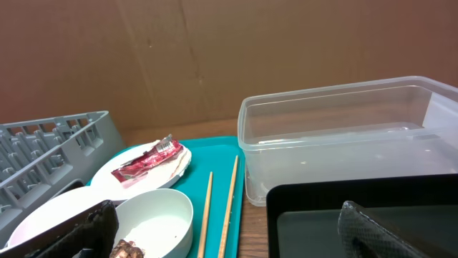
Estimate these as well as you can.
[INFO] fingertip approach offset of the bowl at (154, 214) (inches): 7.0
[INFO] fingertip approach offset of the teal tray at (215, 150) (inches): 14.1
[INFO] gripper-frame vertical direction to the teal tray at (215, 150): down
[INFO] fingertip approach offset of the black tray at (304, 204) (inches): 6.6
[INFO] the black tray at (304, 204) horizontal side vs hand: right
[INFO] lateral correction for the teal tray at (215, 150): left
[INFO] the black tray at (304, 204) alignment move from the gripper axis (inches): 4.0 to the right; 5.9 down
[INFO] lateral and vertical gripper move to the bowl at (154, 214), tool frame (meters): 0.104 to the left; 0.178 down
